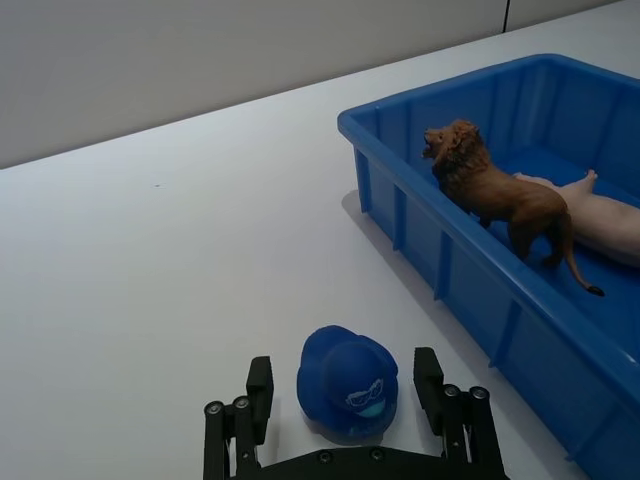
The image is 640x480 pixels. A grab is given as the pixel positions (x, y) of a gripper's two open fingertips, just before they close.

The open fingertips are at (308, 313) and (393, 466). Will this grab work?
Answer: Yes

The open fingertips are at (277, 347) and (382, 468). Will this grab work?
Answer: No

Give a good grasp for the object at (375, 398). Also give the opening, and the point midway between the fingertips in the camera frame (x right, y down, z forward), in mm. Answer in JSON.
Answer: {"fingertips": [[313, 474], [379, 314]], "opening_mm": 77, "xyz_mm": [13, 66, 173]}

